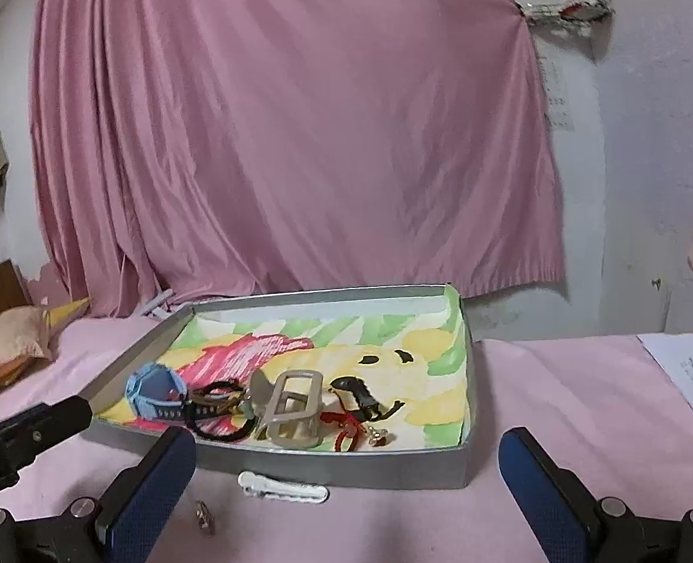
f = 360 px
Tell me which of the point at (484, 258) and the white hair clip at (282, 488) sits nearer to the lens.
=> white hair clip at (282, 488)
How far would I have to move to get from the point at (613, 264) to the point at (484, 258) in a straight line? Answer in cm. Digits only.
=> 49.4
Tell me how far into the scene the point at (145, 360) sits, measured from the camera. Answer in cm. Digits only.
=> 37.3
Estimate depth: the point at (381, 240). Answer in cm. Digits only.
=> 126.8
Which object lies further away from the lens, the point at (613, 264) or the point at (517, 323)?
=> point at (517, 323)
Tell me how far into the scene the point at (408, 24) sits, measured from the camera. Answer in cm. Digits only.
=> 94.7
